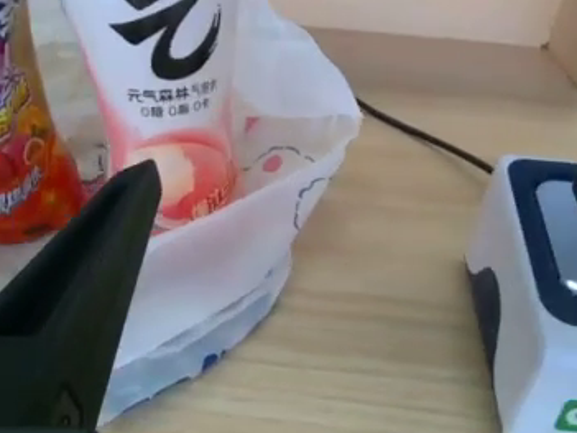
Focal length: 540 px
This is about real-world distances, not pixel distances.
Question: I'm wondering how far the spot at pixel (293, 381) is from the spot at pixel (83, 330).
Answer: 169 mm.

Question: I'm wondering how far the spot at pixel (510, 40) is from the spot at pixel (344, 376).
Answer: 436 mm.

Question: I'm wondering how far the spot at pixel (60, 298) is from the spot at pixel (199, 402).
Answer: 159 mm.

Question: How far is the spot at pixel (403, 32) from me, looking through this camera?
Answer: 545 mm.

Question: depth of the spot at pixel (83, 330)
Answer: 86 mm.

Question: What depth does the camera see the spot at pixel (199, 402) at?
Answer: 233 mm.

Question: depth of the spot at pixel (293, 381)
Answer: 242 mm.

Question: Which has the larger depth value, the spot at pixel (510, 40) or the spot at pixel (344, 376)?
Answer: The spot at pixel (510, 40).

